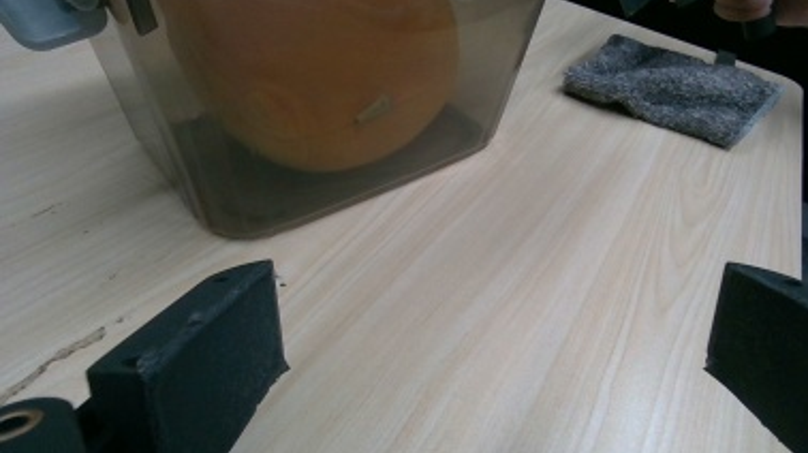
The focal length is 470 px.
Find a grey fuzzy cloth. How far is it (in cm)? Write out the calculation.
Location: (672, 88)
Edges: (583, 58), (758, 116)
Size in pixels = √((758 − 583)² + (116 − 58)²) = 184 px
Physical size ≈ 15.1 cm
Depth = focal length × physical size ÷ size in pixels = 470 × 15.1 ÷ 184 = 38.6 cm
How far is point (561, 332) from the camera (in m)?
0.219
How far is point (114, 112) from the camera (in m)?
0.285
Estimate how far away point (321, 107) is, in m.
0.200
